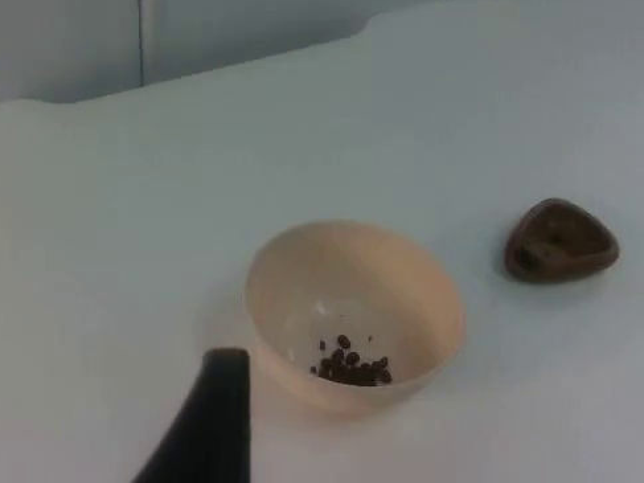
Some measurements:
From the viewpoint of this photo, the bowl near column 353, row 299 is 60.9 centimetres away.
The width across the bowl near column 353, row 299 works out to 14.2 centimetres.
